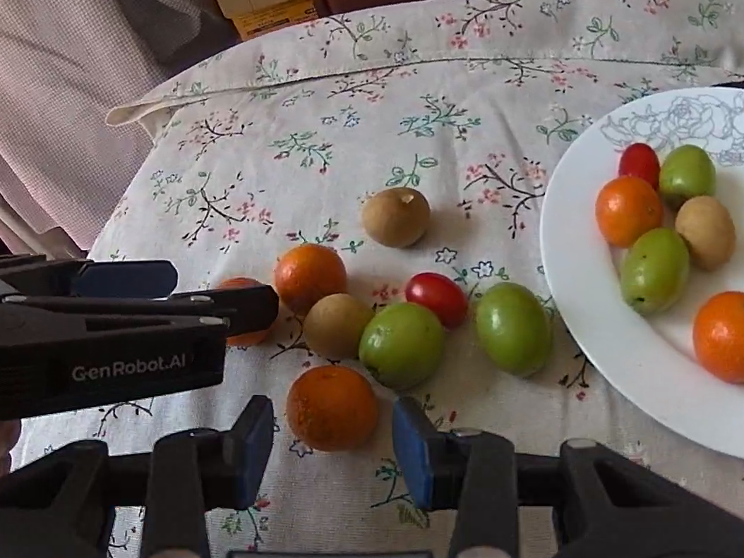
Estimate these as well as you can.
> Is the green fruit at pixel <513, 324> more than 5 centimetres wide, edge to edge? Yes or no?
no
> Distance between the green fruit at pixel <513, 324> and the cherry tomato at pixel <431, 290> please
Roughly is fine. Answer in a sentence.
The segment joining the green fruit at pixel <513, 324> and the cherry tomato at pixel <431, 290> has a length of 4 centimetres.
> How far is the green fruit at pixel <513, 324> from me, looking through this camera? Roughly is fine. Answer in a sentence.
The image puts the green fruit at pixel <513, 324> at a depth of 18 centimetres.
